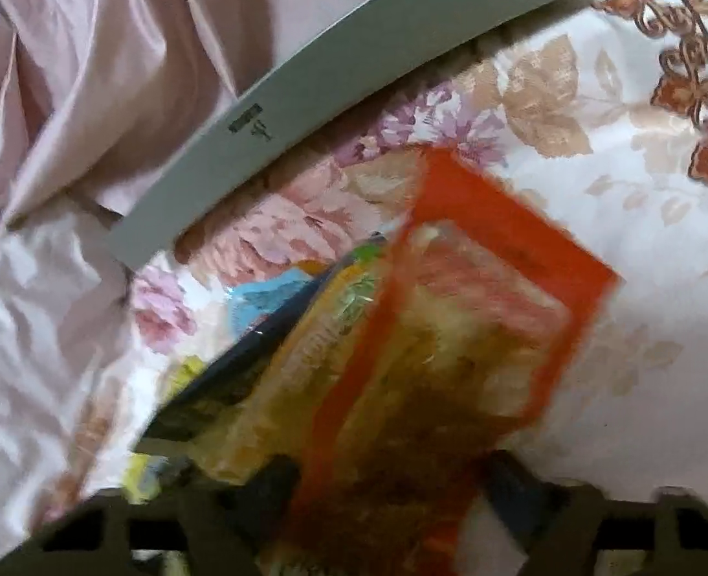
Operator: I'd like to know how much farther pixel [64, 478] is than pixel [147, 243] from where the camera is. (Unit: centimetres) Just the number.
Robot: 5.0
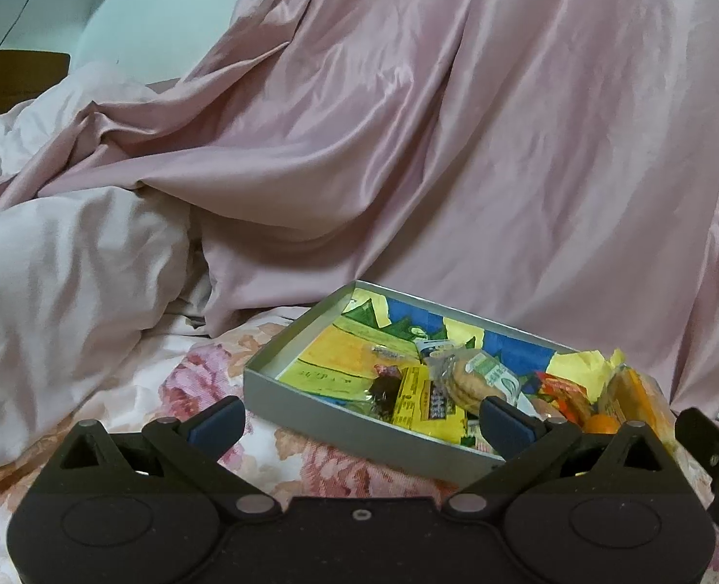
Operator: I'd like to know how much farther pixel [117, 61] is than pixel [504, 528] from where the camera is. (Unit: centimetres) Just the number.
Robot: 64.4
